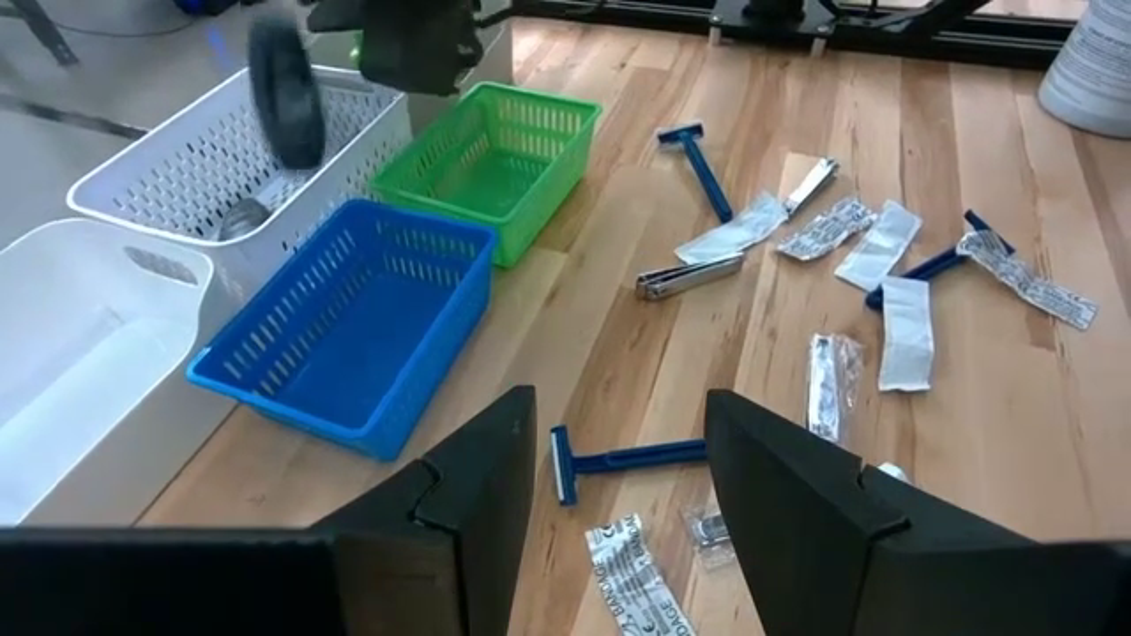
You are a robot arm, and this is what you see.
Side to side, the width of the blue basket located at [336, 352] is about 0.114 meters.
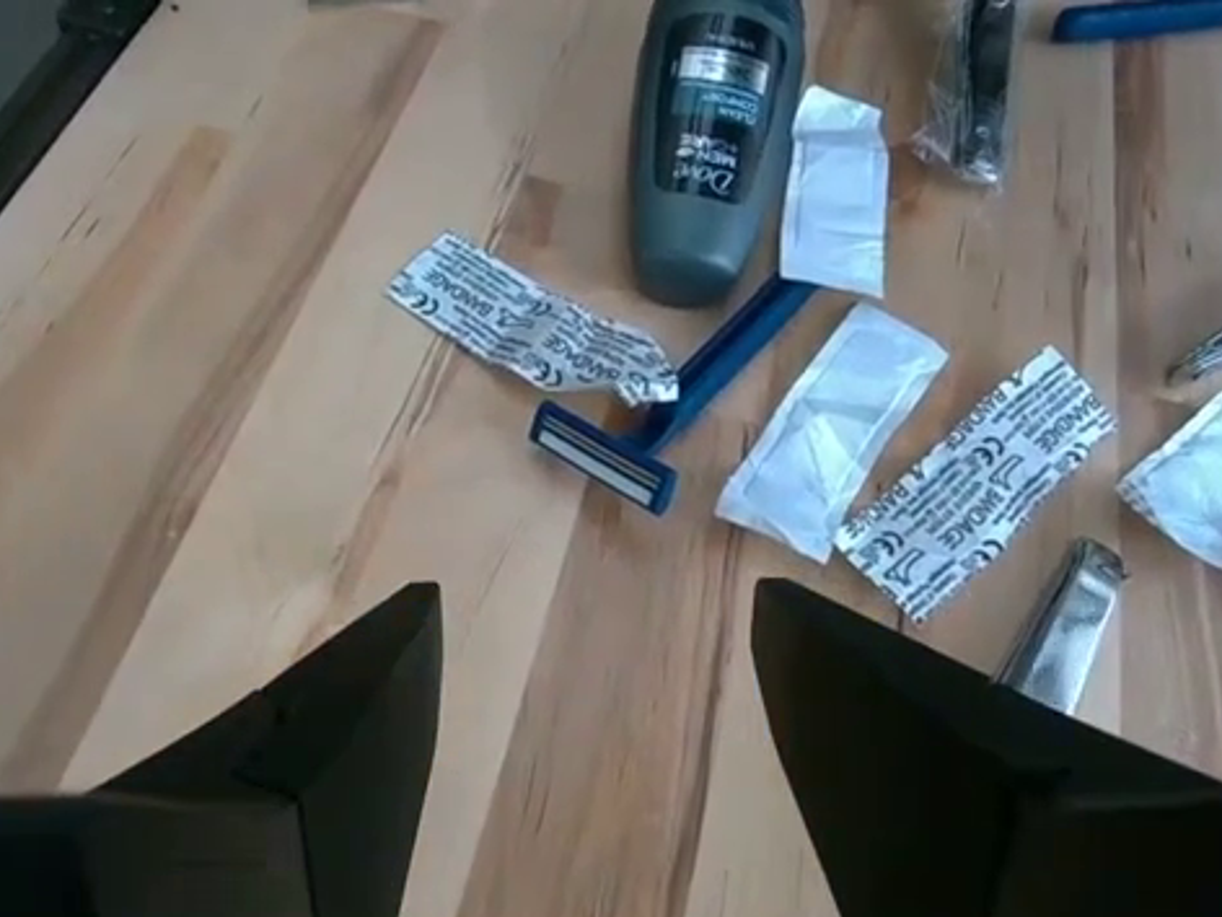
Side to side, the width of the long silvery packet located at [863, 384] is about 0.027 meters.
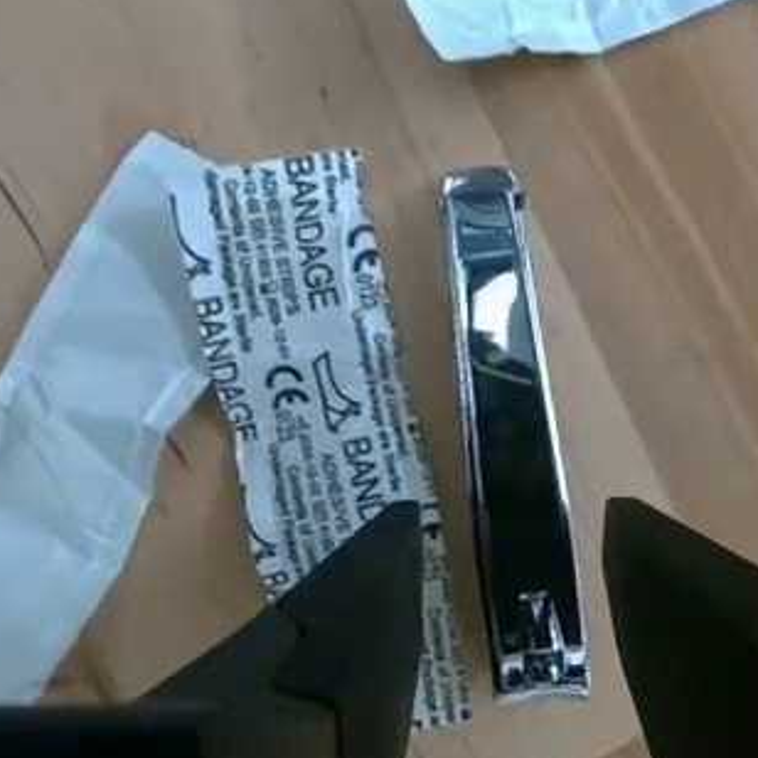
Side to side, the width of the shiny metal nail clipper located at [500, 365] is about 0.013 meters.
